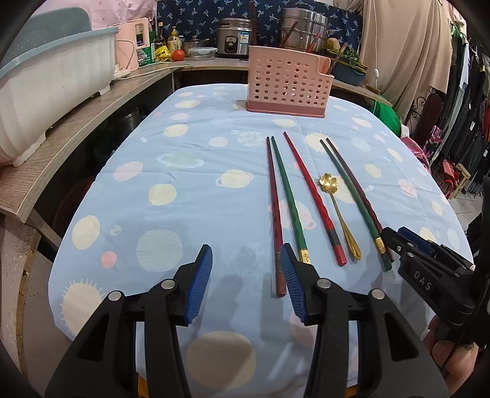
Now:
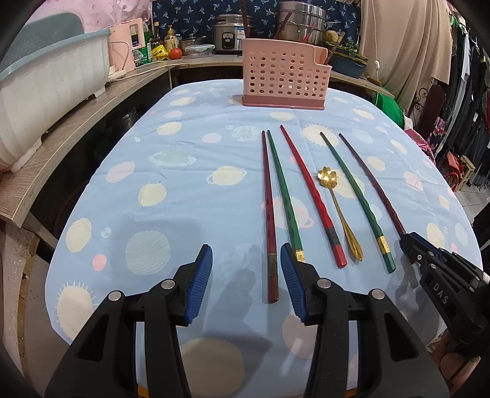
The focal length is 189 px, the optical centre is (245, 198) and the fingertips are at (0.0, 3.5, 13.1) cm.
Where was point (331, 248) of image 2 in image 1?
[333, 248]
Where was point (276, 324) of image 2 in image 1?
[285, 319]
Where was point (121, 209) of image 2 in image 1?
[130, 207]
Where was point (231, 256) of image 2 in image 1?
[241, 253]
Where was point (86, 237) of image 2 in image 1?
[94, 234]
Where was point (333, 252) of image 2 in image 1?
[335, 251]
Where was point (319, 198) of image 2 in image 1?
[321, 202]
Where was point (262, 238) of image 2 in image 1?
[269, 238]
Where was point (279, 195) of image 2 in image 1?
[284, 198]
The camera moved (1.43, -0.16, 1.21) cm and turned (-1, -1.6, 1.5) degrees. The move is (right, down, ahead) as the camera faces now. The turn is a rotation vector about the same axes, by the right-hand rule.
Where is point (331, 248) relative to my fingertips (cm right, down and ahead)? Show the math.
Match in image 1: (333, 248)
Lens distortion: too large to triangulate
Estimated depth ≈ 15.6 cm
Right of the camera ≈ 7.9 cm
Down from the camera ≈ 4.6 cm
Offset = (right, down, depth) - fingertips = (7.9, 4.6, 15.6) - (0.0, 3.5, 13.1) = (7.9, 1.1, 2.5) cm
Between the fingers? no
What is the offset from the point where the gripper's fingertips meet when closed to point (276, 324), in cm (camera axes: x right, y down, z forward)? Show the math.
Match in image 1: (285, 319)
Lens distortion: too large to triangulate
Estimated depth ≈ 11.5 cm
Right of the camera ≈ 2.3 cm
Down from the camera ≈ 9.3 cm
Offset = (right, down, depth) - fingertips = (2.3, 9.3, 11.5) - (0.0, 3.5, 13.1) = (2.3, 5.8, -1.6) cm
Between the fingers? no
